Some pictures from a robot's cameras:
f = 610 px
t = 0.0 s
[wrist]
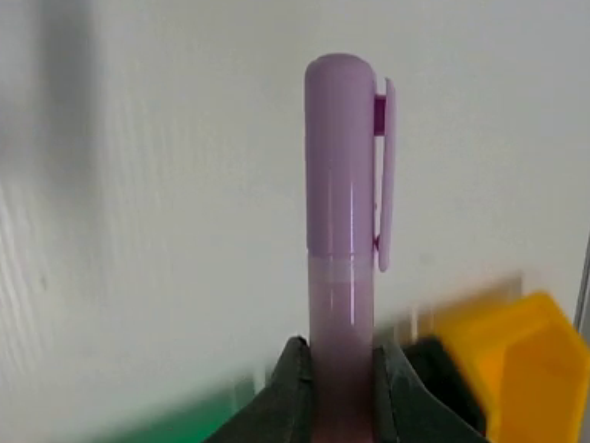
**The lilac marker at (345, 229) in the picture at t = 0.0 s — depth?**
Approximately 5 inches

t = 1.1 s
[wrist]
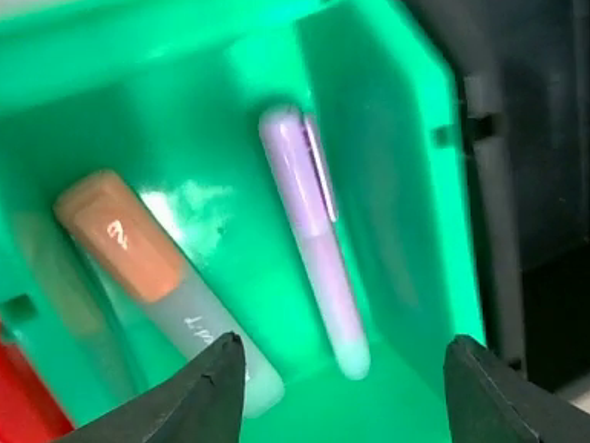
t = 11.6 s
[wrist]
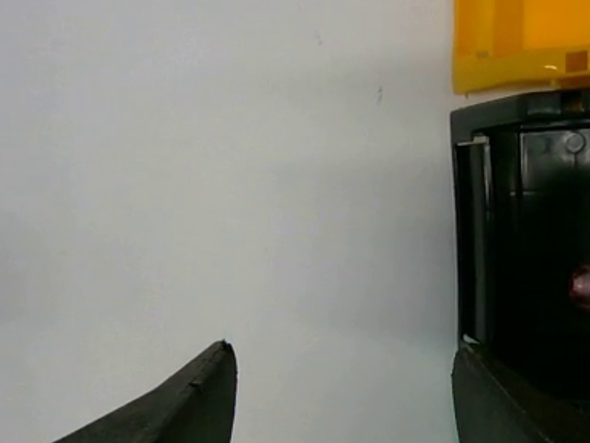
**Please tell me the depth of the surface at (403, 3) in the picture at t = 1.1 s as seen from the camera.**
Approximately 7 inches

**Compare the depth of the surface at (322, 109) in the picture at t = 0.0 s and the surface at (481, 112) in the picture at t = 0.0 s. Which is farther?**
The surface at (481, 112) in the picture at t = 0.0 s

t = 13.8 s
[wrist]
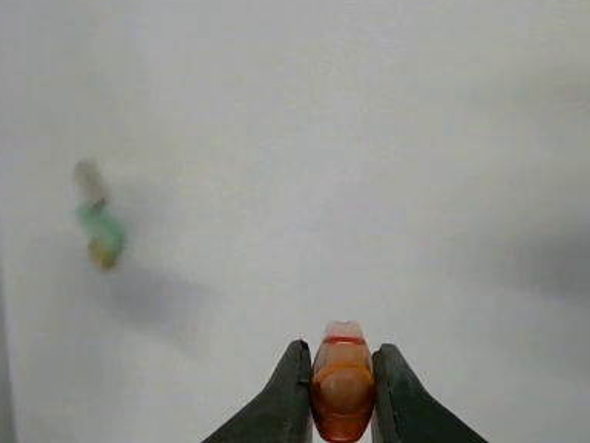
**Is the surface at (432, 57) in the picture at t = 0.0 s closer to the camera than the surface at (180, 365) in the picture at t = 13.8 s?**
Yes

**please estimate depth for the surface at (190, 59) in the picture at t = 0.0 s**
Approximately 12 inches

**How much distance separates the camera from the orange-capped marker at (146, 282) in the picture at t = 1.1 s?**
Approximately 8 inches

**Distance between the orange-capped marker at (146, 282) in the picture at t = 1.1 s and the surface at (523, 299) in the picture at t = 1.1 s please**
Approximately 7 inches

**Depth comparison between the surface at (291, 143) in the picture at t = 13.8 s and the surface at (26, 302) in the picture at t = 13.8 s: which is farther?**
The surface at (26, 302) in the picture at t = 13.8 s

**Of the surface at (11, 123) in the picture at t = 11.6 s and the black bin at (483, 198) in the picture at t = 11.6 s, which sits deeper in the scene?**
The surface at (11, 123) in the picture at t = 11.6 s

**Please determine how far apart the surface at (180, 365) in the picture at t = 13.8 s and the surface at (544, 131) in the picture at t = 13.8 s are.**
Approximately 16 inches

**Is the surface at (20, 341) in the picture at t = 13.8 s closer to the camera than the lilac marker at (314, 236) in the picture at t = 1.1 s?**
No

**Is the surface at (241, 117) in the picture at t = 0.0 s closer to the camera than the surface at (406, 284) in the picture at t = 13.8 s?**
Yes

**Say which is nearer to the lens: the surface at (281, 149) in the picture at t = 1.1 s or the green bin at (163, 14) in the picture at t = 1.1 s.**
The green bin at (163, 14) in the picture at t = 1.1 s

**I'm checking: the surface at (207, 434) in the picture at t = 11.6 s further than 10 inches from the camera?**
No

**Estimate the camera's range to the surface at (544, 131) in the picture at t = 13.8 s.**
Approximately 12 inches

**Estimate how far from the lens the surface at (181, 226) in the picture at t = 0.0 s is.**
Approximately 12 inches

